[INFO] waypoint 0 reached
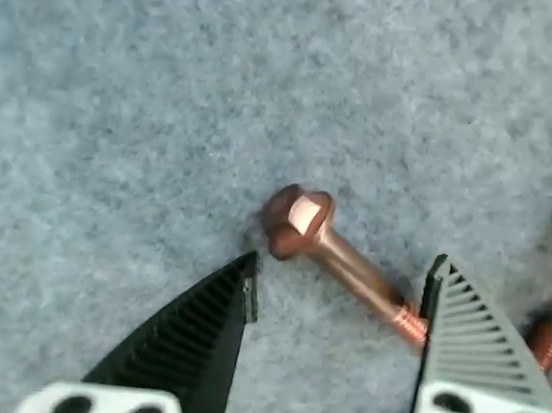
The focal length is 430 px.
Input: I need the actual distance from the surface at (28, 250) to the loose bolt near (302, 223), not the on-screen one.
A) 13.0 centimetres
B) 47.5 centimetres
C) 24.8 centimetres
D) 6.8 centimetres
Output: D
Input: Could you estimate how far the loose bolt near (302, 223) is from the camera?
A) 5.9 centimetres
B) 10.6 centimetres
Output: B
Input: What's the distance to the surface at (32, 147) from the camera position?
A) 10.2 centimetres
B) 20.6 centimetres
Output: A
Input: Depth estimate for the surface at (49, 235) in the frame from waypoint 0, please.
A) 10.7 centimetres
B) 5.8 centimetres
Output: A
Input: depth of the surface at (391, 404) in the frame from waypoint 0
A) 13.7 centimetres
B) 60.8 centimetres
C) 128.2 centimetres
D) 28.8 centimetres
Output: A
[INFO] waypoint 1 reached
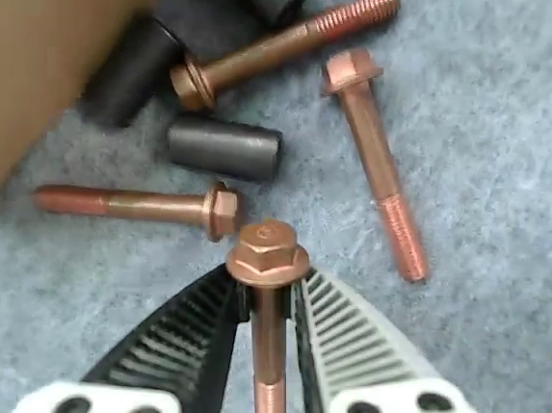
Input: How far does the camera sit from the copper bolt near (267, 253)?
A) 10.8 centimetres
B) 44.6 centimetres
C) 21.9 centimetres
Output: A
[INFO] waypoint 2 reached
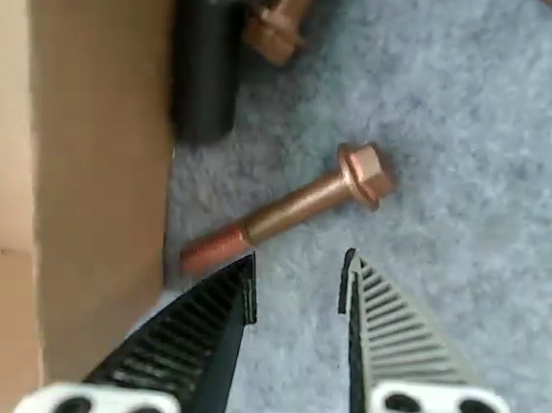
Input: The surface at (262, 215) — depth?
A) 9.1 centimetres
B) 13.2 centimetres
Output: B
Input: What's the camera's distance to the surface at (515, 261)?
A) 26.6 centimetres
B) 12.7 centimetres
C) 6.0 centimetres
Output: B
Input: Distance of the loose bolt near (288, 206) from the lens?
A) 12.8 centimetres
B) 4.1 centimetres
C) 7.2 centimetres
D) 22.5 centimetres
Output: A
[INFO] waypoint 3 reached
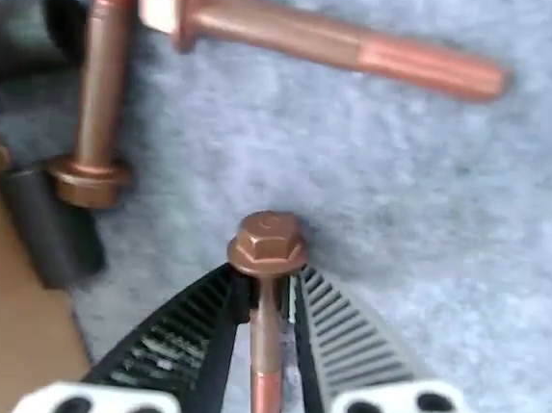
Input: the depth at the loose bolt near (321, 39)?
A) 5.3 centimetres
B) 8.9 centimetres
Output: B
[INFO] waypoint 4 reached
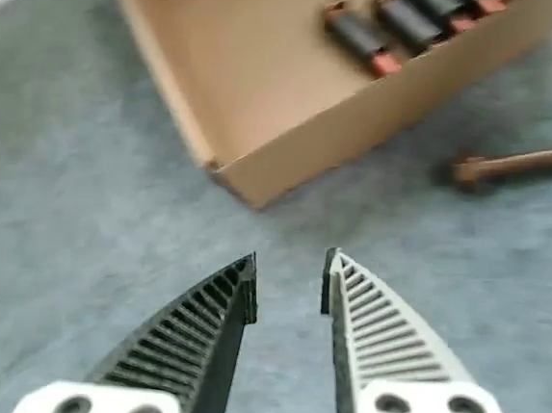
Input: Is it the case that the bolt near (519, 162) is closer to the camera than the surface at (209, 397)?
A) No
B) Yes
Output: A
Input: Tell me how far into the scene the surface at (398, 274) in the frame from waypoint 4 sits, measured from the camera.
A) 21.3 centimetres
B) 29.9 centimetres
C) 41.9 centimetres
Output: A
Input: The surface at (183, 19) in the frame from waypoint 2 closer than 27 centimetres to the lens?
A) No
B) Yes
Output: B
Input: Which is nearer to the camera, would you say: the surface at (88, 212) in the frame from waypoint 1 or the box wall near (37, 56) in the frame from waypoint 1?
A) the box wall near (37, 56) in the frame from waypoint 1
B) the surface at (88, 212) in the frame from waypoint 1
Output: A
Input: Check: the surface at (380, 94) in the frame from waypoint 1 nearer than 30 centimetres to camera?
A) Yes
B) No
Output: A
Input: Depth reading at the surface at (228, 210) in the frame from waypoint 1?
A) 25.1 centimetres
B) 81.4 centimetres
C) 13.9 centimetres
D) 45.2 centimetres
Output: C
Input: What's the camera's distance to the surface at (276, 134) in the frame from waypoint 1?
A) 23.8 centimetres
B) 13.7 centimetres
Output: B
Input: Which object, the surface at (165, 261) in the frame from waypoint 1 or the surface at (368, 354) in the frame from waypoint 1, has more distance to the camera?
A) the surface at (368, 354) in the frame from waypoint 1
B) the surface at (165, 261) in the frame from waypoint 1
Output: B
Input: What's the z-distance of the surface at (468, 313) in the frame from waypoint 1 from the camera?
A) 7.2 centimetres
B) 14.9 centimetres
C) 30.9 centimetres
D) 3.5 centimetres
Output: B
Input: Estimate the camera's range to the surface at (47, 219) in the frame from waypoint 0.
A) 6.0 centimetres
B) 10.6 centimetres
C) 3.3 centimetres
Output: B
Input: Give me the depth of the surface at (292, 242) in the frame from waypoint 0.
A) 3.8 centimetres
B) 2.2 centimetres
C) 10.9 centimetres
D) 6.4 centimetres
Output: C
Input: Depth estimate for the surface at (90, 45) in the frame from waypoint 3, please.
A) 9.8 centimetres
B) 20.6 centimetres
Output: A
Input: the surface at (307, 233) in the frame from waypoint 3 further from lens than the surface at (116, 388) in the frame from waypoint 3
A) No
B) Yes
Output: B
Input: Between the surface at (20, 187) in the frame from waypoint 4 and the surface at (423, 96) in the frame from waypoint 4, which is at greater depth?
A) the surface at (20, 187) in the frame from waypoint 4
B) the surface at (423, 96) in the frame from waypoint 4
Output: A
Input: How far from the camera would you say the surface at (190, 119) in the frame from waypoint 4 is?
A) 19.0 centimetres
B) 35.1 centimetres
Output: A
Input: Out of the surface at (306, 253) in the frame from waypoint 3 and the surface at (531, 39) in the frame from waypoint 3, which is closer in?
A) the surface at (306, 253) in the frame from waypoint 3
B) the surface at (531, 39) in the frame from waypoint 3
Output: B
